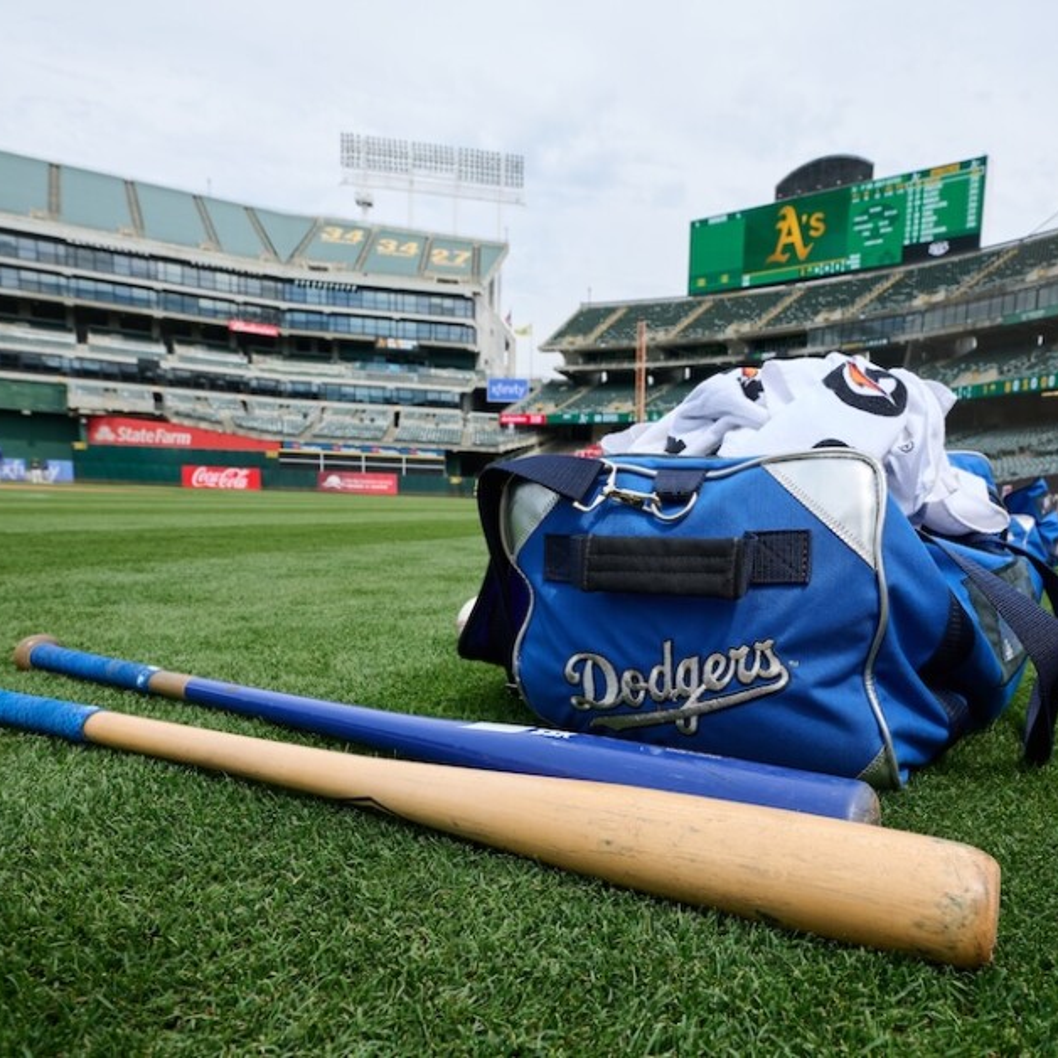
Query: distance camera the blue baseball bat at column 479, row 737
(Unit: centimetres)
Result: approx. 75.5 centimetres
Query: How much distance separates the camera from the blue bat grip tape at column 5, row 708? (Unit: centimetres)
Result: approx. 87.9 centimetres
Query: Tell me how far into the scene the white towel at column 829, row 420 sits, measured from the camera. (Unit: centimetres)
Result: approx. 91.3 centimetres
